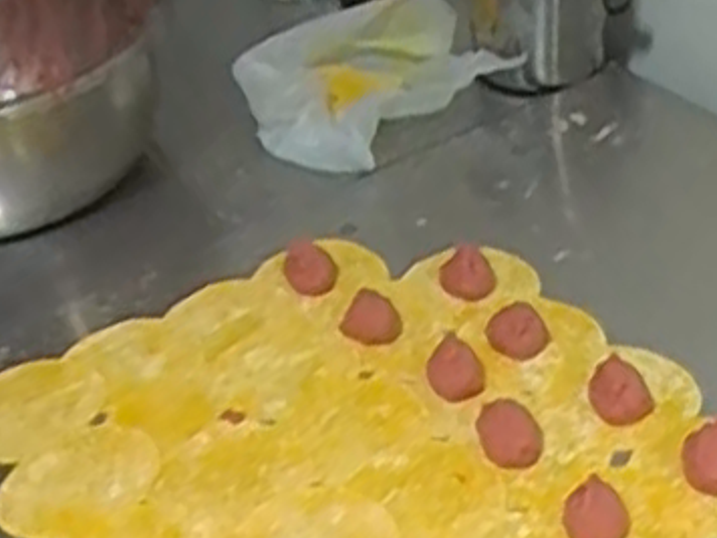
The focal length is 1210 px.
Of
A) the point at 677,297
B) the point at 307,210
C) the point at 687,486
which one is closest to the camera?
the point at 687,486

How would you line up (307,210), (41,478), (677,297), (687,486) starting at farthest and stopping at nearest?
(307,210) > (677,297) > (41,478) > (687,486)

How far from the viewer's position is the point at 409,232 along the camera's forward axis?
32.20 inches

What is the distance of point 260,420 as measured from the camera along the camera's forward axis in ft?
2.252

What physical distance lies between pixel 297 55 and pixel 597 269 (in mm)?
275

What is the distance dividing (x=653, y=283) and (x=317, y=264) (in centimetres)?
21.6

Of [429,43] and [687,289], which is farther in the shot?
[429,43]

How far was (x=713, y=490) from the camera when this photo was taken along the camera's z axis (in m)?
0.603

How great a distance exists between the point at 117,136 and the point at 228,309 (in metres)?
0.189

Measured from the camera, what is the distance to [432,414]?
677mm

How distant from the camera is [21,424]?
706mm

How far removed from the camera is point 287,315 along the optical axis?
74.9cm

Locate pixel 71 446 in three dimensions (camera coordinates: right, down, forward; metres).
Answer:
(-0.161, 0.100, 0.688)

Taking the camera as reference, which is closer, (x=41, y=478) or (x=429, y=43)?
(x=41, y=478)

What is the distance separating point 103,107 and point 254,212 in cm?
12.3

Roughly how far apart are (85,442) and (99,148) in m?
0.255

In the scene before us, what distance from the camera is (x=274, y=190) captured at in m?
0.851

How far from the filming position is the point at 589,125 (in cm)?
88.9

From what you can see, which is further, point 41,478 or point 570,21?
point 570,21

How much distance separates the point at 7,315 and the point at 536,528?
391mm

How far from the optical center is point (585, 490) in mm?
592

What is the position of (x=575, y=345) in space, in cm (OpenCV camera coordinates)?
(12.7, 4.5, 70.2)

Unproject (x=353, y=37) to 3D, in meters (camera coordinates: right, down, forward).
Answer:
(-0.004, -0.172, 0.900)
